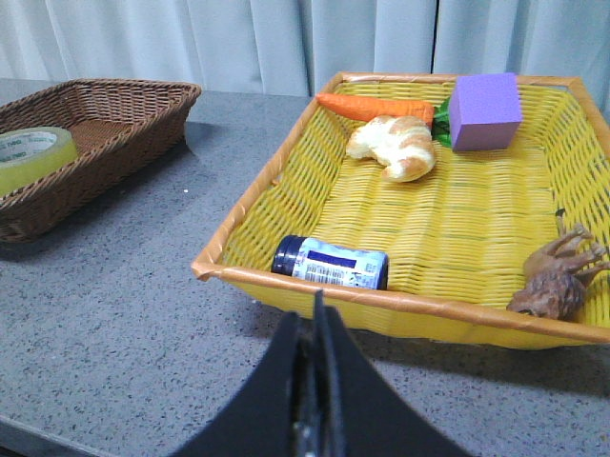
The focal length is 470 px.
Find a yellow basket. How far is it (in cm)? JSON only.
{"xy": [420, 229], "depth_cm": 42.4}
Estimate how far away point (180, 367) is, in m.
0.324
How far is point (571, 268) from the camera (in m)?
0.307
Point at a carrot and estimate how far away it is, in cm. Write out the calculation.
Position in the image: (374, 105)
Edge pixels: (321, 104), (433, 114)
Span in pixels = √((433 - 321)² + (114 - 104)²) = 112 px
Actual span ≈ 12.9 cm
Distance from the camera = focal length · actual span / span in pixels = 470 · 12.9 / 112 = 54.1 cm
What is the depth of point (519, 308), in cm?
29.9
